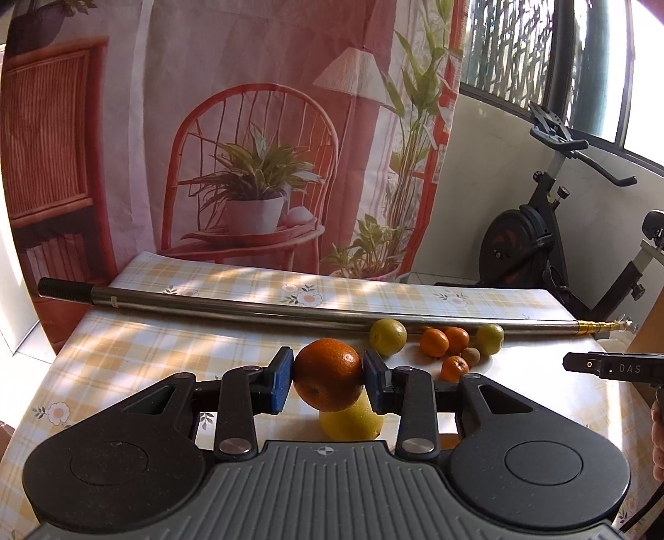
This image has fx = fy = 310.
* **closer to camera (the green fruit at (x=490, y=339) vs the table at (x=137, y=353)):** The table.
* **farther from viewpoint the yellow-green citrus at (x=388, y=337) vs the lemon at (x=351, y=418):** The yellow-green citrus.
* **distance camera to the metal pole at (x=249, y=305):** 15.5 inches.
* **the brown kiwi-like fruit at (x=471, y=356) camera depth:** 14.8 inches.
